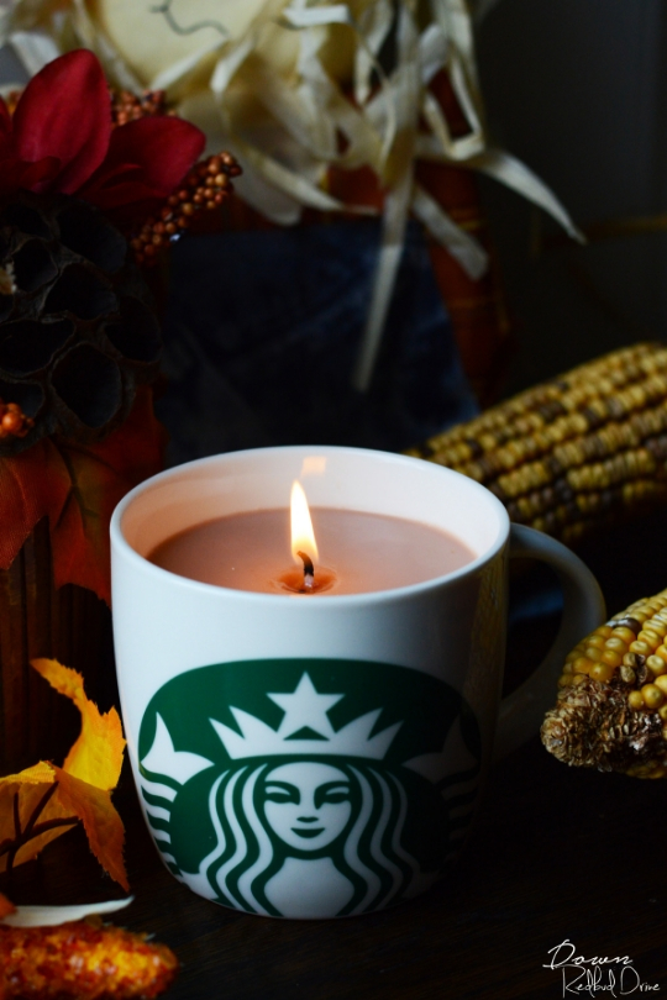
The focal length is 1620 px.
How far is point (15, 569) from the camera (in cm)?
39.3
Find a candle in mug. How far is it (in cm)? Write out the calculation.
Pixel: (334, 557)
Opposite edges: (151, 552), (474, 554)
Size in the image = √((474 − 151)² + (554 − 552)²) = 323 px
Actual size ≈ 8.0 cm
Depth = focal length × actual size ÷ size in the image = 1620 × 8.0 ÷ 323 = 40.1 cm
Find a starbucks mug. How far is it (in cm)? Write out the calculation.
Pixel: (323, 688)
Opposite edges: (208, 895), (441, 469)
Size in the image = √((441 − 208)² + (895 − 469)²) = 486 px
Actual size ≈ 10.9 cm
Depth = focal length × actual size ÷ size in the image = 1620 × 10.9 ÷ 486 = 36.3 cm
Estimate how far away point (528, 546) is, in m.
0.388
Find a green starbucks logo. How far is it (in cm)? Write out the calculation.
Pixel: (309, 783)
Opposite edges: (141, 783), (477, 783)
Size in the image = 477 − 141 = 336 px
Actual size ≈ 7.5 cm
Depth = focal length × actual size ÷ size in the image = 1620 × 7.5 ÷ 336 = 36.2 cm
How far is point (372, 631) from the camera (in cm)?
34.4
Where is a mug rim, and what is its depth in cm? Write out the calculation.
Pixel: (290, 600)
Opposite edges: (109, 530), (509, 530)
Size in the image = 509 − 109 = 400 px
Actual size ≈ 8.8 cm
Depth = focal length × actual size ÷ size in the image = 1620 × 8.8 ÷ 400 = 35.6 cm
